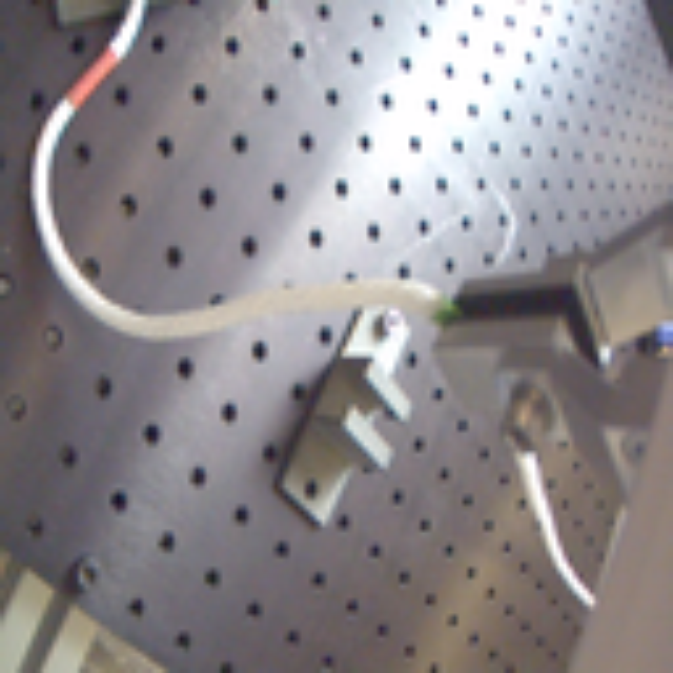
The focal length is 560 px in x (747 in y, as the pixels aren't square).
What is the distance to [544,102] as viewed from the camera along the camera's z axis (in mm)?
362

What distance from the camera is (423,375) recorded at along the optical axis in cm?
29.5

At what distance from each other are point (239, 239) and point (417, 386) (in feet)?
0.377

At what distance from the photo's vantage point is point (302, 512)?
25.3cm

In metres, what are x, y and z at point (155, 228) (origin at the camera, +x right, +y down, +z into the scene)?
(-0.075, -0.034, 0.214)

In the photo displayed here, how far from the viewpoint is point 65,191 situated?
193 millimetres

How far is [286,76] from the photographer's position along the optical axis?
0.247 metres

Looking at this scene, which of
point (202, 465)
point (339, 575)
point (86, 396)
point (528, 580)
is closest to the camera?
point (86, 396)

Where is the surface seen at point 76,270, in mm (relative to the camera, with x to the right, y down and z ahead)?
(-96, -19, 184)

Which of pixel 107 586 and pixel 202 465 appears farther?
pixel 202 465

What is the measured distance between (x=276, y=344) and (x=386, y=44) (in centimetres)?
13.7

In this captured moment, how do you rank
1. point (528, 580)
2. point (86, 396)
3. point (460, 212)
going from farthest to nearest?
point (528, 580)
point (460, 212)
point (86, 396)

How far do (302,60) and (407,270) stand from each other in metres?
0.099

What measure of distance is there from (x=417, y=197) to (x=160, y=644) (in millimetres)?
211

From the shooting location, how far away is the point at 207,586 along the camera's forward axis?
0.226 metres

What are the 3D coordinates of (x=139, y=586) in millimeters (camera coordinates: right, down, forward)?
(-83, 76, 209)

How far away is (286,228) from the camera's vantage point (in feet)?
0.813

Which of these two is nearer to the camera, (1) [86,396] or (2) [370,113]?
(1) [86,396]

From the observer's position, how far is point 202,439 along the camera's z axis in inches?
8.88

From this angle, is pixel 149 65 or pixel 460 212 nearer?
pixel 149 65

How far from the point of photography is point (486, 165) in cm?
32.4

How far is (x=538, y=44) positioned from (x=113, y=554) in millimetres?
360

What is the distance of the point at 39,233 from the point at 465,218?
22.8cm
